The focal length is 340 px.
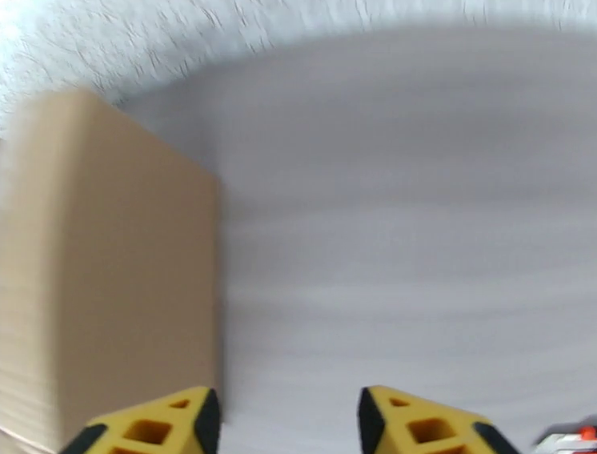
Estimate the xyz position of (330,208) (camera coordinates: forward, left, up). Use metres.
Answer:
(0.256, -0.024, 0.014)

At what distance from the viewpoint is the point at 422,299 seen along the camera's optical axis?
0.711 feet

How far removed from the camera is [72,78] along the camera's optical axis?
13.80 inches

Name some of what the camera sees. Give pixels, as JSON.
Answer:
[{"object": "knife", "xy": [584, 439]}, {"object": "box", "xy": [95, 310]}]

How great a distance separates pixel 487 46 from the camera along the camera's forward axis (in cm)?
23.1

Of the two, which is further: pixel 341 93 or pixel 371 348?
pixel 341 93

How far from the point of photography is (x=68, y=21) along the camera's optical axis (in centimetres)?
24.8

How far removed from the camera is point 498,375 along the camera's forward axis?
183mm

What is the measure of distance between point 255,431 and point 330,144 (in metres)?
0.246

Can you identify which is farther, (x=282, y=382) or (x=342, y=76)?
(x=342, y=76)

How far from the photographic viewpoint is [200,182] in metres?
0.270

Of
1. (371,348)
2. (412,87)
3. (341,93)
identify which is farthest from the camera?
(341,93)

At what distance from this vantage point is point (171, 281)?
8.82 inches

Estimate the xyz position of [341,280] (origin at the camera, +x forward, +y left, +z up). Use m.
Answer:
(0.241, -0.031, -0.039)

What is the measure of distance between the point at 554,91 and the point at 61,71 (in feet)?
1.877

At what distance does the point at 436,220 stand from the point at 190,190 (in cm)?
18.8

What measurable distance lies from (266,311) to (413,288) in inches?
4.46

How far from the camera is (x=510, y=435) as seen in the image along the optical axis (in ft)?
0.543
